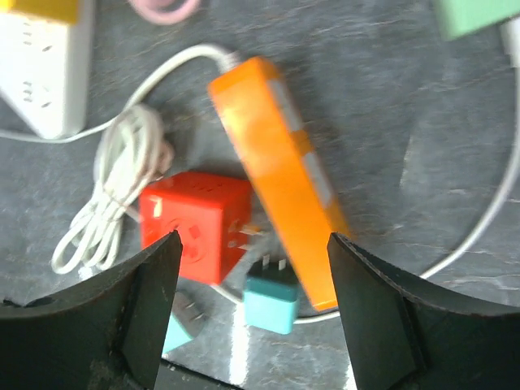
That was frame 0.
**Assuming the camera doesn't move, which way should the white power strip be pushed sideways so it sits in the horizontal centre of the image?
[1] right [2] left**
1

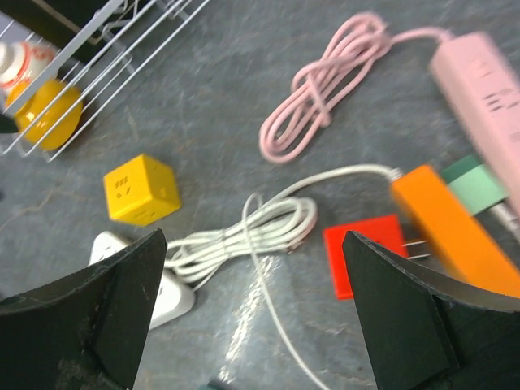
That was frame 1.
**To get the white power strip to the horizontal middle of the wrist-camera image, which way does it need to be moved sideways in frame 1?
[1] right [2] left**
1

